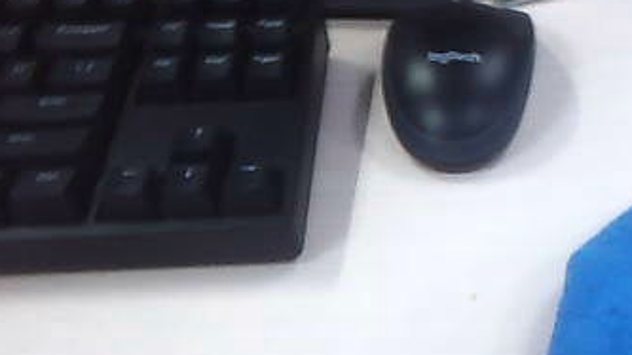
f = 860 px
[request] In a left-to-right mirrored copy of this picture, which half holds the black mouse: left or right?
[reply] Left.
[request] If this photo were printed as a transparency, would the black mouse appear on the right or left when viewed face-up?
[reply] Right.
